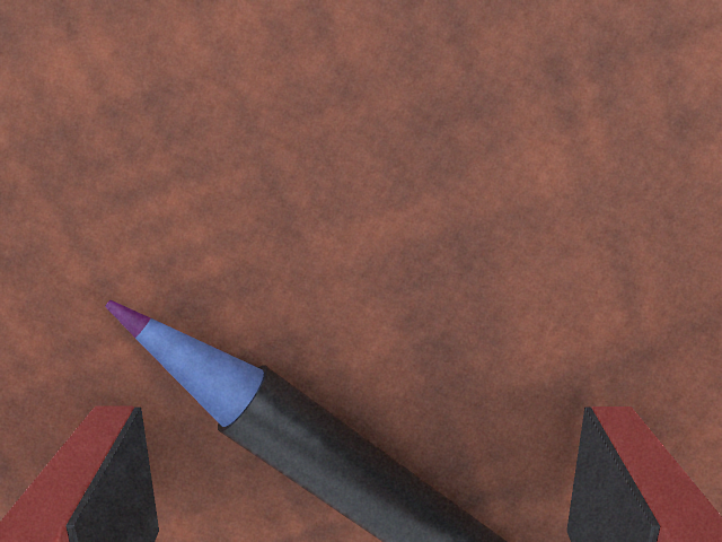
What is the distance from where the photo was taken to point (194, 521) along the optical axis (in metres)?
0.106

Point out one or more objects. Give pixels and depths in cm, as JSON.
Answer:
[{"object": "pen", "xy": [306, 440], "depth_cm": 8.7}]

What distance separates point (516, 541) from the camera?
0.356ft

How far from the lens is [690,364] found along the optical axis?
0.311 ft

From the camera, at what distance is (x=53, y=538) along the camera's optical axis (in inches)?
2.69

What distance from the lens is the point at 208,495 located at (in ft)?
0.340

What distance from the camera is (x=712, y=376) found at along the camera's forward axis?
9.6cm

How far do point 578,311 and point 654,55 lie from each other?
3.4 centimetres

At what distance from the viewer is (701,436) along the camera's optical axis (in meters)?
0.100

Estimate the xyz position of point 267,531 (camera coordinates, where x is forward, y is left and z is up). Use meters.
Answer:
(0.107, 0.015, -0.043)

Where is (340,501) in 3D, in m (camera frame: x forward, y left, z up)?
(0.091, 0.003, -0.032)

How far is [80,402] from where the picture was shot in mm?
96

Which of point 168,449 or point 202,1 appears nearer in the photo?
point 202,1

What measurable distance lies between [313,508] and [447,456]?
24mm

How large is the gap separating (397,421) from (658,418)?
4.0cm

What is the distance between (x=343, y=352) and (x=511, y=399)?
0.026m
